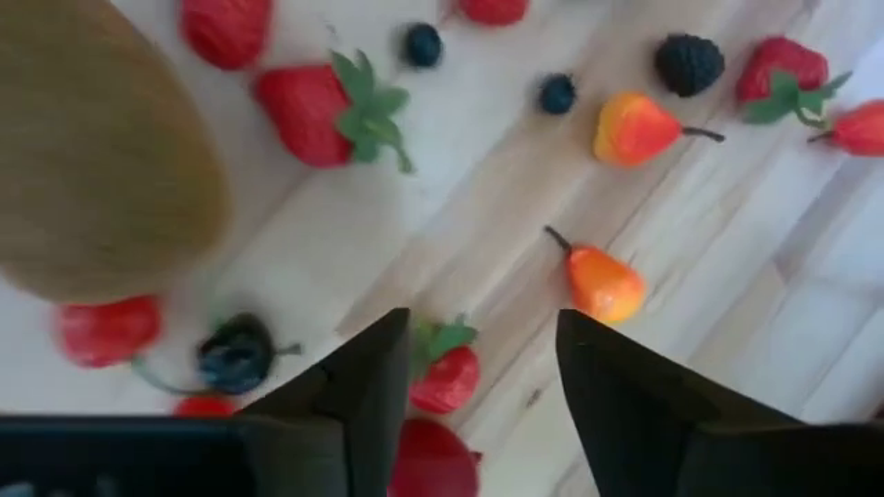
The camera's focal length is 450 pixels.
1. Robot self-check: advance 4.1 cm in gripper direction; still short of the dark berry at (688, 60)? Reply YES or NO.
YES
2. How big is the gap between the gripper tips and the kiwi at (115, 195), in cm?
It measures 8.4 cm.
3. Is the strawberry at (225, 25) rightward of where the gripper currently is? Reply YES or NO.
NO
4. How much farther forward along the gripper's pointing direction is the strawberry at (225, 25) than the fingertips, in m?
0.036 m ahead.
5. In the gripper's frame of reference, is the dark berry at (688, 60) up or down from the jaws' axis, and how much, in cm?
It's 6.5 cm up in the gripper's frame.
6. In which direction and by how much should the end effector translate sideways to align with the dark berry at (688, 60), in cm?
Maybe 8.9 cm right.
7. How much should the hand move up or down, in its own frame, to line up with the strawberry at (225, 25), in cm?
Go 7.0 cm up.
